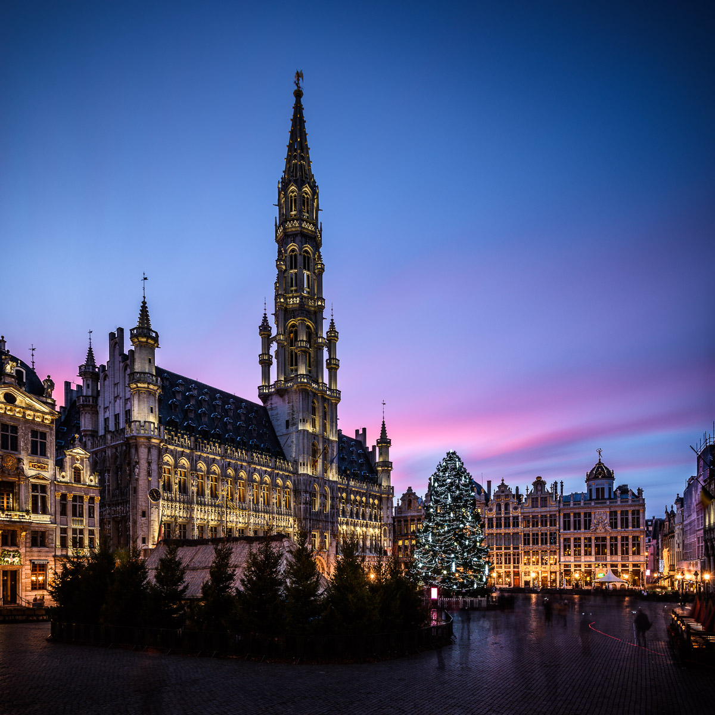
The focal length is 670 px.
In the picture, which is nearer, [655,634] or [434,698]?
[434,698]

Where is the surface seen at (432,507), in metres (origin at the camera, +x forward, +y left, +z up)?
(61.25, -6.88, -13.74)

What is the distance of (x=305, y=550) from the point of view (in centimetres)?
3047

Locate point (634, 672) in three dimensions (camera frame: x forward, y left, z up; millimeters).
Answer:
(24484, -10128, -11520)

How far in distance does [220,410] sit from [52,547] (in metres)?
30.2

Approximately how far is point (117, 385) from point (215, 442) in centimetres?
1251

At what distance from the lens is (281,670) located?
2491cm

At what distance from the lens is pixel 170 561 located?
32.6 m

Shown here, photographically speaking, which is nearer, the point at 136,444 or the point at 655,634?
the point at 655,634

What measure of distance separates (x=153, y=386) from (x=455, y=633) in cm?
3858

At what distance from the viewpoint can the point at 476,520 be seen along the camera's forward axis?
6019 centimetres

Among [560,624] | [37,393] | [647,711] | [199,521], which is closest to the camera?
[647,711]

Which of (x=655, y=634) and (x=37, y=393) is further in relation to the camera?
(x=37, y=393)

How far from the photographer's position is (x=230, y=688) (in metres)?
21.4

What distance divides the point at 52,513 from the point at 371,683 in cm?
3863

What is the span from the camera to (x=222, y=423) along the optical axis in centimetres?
7925

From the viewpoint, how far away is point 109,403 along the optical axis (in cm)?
6638

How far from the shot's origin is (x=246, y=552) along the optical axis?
123ft

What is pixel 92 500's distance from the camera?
56531 mm

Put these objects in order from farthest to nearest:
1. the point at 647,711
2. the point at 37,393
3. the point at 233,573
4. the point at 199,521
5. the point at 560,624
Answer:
the point at 199,521, the point at 37,393, the point at 560,624, the point at 233,573, the point at 647,711

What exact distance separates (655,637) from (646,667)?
10689 mm

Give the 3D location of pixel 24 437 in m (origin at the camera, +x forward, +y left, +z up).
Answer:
(50.97, 25.34, -6.05)

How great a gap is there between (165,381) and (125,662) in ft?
159
